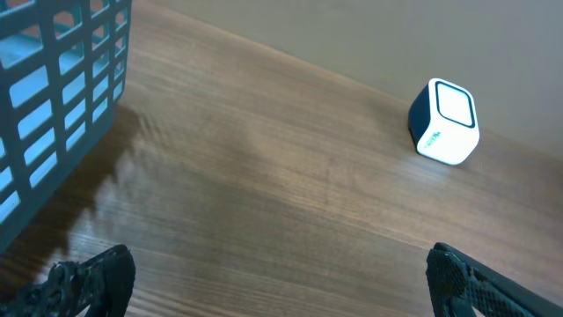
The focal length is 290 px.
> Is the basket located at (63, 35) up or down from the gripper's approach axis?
up
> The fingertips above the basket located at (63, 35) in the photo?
no
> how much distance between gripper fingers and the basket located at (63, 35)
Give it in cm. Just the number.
17.2
